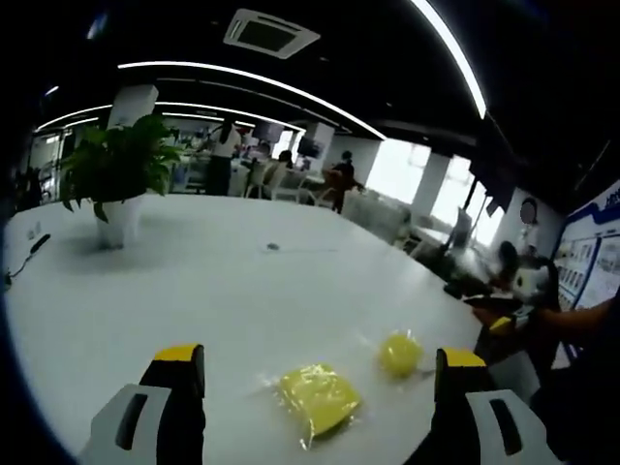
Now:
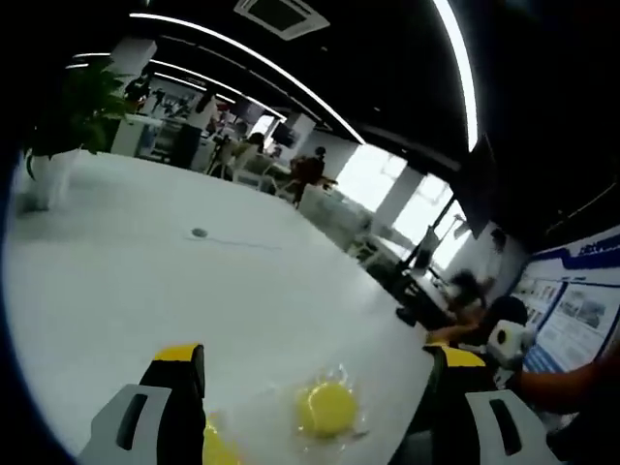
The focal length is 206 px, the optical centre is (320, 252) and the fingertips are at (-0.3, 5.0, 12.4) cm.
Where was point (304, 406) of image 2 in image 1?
[385, 351]
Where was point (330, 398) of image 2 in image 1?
[402, 344]
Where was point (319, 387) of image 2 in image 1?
[393, 338]
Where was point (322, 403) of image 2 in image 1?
[397, 347]
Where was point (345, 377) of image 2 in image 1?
[409, 332]
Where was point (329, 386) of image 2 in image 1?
[400, 337]
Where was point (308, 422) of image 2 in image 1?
[389, 362]
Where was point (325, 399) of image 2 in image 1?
[398, 344]
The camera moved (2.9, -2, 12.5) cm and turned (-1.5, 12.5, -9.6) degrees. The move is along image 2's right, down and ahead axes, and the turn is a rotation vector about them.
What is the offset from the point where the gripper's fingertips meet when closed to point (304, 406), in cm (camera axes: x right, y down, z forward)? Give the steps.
In image 1: (385, 351)
Lens distortion: too large to triangulate
Depth ≈ 19.8 cm
Right of the camera ≈ -1.9 cm
Down from the camera ≈ 18.7 cm
From the fingertips = (right, down, depth) − fingertips = (-1.9, 18.7, 19.8) − (-0.3, 5.0, 12.4) = (-1.6, 13.7, 7.4) cm
Between the fingers? no
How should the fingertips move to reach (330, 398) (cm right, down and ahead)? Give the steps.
In image 1: (402, 344)
Lens distortion: too large to triangulate
Depth ≈ 21.6 cm
Right of the camera ≈ 1.3 cm
Down from the camera ≈ 18.8 cm
From the fingertips = (right, down, depth) − fingertips = (1.3, 18.8, 21.6) − (-0.3, 5.0, 12.4) = (1.6, 13.8, 9.2) cm
Between the fingers? no
